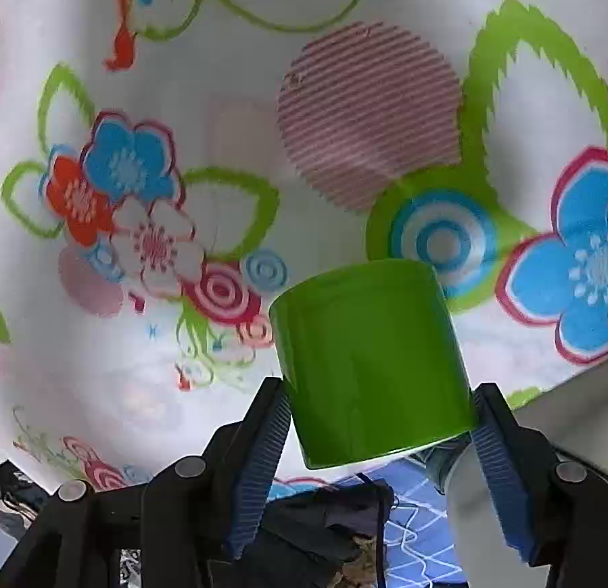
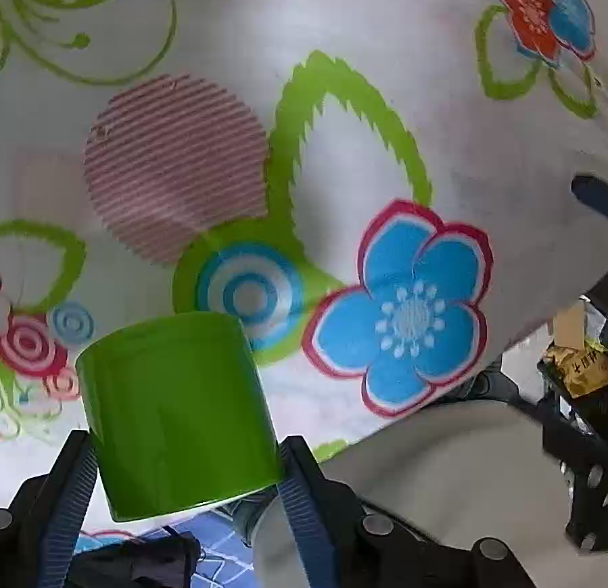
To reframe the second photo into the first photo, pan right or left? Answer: Left
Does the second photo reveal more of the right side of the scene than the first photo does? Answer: Yes
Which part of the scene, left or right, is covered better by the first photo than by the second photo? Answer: Left
